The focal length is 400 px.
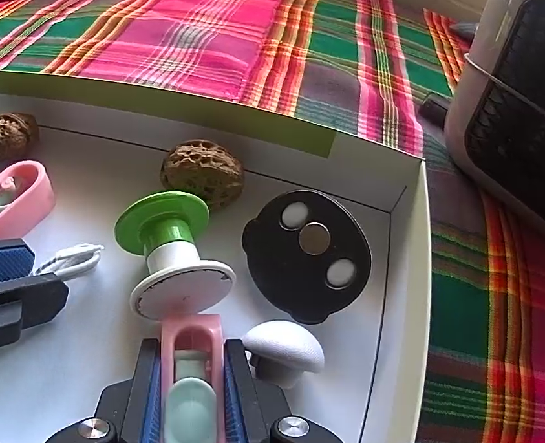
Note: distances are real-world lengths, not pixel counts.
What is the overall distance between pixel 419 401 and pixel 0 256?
0.137 meters

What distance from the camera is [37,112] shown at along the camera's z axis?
169mm

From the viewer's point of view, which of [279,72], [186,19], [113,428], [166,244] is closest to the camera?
[113,428]

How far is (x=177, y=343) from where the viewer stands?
0.108 meters

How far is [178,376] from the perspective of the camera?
101 mm

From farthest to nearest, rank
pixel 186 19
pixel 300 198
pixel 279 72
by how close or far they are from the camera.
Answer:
pixel 186 19 > pixel 279 72 > pixel 300 198

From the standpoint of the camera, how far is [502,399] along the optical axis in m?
0.133

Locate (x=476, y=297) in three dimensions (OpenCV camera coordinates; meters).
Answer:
(0.093, 0.031, 0.160)

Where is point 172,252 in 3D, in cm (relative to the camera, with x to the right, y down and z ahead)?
(-3.0, 0.9, 11.6)

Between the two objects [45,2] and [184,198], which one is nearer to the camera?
[184,198]

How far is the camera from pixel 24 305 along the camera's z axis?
4.05 inches

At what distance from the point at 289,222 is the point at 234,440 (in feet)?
0.260

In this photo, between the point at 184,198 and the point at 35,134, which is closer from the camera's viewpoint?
the point at 184,198

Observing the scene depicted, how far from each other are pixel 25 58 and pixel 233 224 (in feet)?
0.648

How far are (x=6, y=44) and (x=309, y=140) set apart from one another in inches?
9.76

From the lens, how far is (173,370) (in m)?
0.100

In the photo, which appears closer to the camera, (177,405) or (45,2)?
(177,405)

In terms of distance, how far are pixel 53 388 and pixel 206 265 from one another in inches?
2.65

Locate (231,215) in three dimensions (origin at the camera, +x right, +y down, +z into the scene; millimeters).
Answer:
(-17, -3, 160)

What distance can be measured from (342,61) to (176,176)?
17.5 cm

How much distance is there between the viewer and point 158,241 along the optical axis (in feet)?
0.393

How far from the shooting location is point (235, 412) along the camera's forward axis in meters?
0.083

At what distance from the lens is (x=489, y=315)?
0.156m
